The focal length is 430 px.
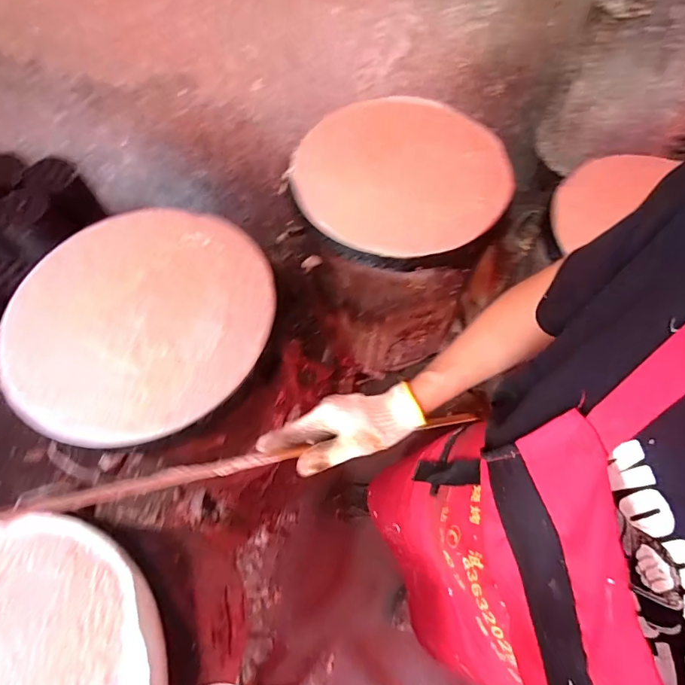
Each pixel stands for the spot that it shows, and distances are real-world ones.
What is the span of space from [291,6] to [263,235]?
2.657 feet

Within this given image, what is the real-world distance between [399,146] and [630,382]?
670 millimetres

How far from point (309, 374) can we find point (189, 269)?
1.738ft

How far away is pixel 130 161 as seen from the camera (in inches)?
51.20

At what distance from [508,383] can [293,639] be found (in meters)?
1.17

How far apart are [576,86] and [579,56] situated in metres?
0.06

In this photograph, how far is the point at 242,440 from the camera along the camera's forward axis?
0.77m

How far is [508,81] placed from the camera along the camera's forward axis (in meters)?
1.27

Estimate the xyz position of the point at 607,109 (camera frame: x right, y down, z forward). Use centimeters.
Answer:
(64.1, -56.6, 103.0)

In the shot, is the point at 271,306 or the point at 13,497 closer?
the point at 271,306

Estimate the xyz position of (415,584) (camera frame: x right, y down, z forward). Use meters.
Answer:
(0.125, 0.419, 0.758)

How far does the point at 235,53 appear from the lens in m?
1.08

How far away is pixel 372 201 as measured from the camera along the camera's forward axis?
734mm

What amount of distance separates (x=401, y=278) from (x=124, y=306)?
44.5 cm

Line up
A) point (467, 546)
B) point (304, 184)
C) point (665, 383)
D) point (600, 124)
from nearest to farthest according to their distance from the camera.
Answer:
point (665, 383) < point (467, 546) < point (304, 184) < point (600, 124)

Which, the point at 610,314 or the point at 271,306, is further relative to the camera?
the point at 271,306

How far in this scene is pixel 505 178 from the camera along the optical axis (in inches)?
29.50

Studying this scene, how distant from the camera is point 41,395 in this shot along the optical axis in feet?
1.80

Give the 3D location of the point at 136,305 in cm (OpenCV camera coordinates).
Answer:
(-29.2, -5.2, 60.2)

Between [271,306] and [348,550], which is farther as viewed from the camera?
[348,550]

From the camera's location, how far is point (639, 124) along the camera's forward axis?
1025 mm

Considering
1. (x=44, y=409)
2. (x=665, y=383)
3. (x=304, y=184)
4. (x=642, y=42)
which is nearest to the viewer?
(x=665, y=383)

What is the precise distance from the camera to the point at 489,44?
1.17 m
